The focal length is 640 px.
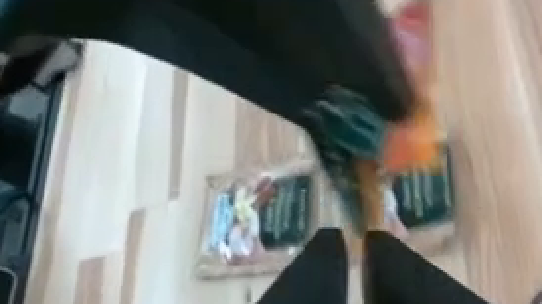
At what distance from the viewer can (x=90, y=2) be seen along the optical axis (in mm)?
126

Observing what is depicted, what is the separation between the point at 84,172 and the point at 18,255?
0.07 m

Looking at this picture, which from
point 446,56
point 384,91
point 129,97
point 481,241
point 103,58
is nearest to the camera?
point 384,91

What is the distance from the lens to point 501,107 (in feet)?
1.03

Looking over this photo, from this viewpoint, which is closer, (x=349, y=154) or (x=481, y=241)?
(x=349, y=154)

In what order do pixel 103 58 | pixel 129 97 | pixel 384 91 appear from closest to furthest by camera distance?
pixel 384 91 → pixel 129 97 → pixel 103 58

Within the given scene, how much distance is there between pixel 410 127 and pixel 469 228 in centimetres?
18.6

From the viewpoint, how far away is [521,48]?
0.32 metres

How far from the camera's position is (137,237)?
16.73 inches

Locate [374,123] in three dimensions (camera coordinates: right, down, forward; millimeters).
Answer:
(21, -6, 130)

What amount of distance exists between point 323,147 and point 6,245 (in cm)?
40.0

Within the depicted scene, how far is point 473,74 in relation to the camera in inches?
13.04

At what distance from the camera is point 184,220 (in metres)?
0.41

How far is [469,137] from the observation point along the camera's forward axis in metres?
0.32

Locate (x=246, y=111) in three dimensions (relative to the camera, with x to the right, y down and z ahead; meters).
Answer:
(-0.015, -0.026, 0.415)

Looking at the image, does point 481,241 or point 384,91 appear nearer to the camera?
point 384,91

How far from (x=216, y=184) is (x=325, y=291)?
0.32 meters

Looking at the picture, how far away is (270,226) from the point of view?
0.36 meters

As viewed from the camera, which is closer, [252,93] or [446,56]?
[252,93]

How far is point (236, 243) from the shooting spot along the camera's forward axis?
1.212 feet

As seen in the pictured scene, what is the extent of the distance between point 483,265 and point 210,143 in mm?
199

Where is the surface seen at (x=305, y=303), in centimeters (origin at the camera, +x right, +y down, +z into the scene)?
(0.4, 1.8, 7.7)

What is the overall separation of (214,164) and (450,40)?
16.3cm
